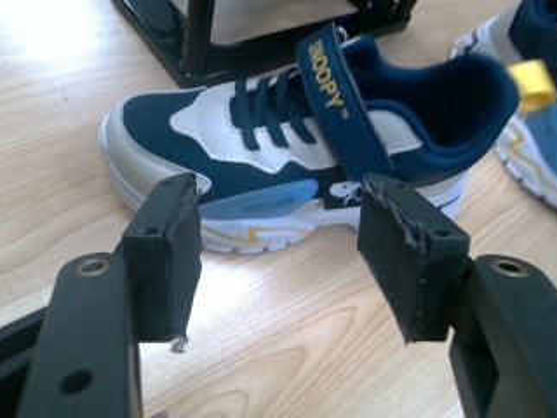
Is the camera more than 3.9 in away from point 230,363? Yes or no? Yes
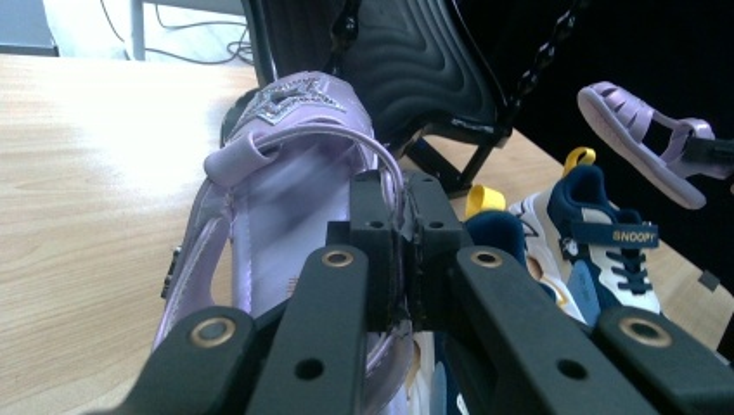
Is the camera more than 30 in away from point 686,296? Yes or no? No
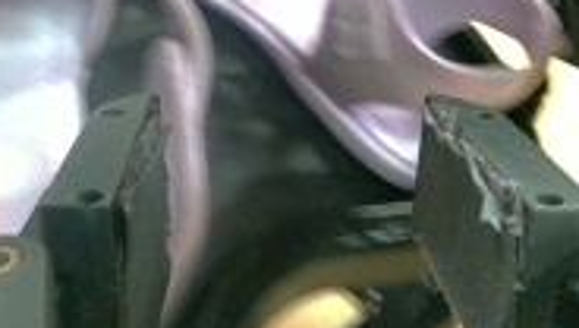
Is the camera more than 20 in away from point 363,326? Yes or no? No
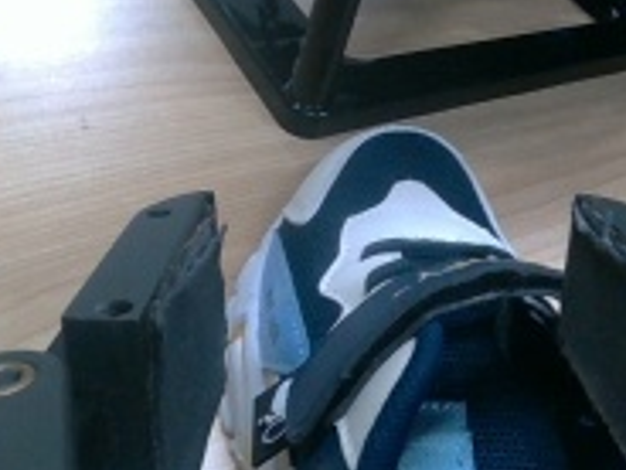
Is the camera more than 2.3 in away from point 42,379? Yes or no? Yes
